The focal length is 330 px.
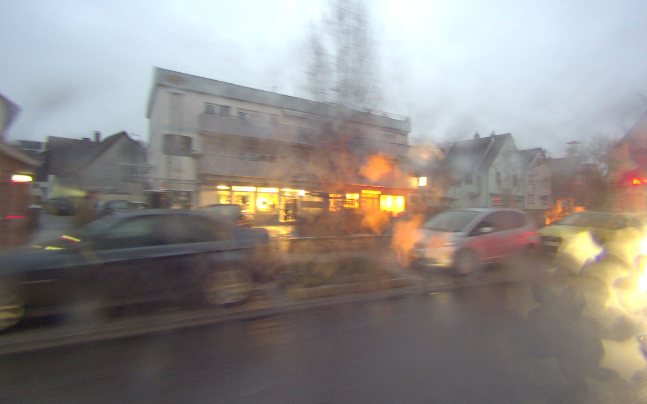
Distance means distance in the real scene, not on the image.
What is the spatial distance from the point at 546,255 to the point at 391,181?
21.8m

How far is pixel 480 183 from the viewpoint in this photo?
41301 millimetres

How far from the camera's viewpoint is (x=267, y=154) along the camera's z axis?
26.8m

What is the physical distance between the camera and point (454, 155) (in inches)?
535

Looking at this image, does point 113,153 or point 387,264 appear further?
point 113,153

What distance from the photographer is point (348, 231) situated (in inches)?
447

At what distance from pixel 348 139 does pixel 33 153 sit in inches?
470

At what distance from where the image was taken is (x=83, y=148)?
1763 inches

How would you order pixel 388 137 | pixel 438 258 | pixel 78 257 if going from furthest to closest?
pixel 388 137
pixel 438 258
pixel 78 257

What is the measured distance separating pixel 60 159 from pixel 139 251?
4887 centimetres

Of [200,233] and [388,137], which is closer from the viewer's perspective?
[200,233]

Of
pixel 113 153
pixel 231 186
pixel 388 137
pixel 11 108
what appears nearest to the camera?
pixel 11 108

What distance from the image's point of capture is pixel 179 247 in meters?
4.69

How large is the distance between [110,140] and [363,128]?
127 feet

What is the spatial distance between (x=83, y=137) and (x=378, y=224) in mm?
49973

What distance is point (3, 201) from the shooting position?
29.9ft

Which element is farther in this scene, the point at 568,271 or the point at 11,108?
the point at 11,108

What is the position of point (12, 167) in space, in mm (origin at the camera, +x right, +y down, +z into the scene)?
(-9266, -1050, 9824)

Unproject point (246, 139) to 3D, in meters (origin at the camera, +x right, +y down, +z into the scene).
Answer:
(-6.15, -4.84, 25.67)

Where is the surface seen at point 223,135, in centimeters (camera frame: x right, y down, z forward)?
(-762, -497, 2479)

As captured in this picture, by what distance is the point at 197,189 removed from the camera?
77.8ft

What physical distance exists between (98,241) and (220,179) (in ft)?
68.3

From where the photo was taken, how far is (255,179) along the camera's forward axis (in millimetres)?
24897
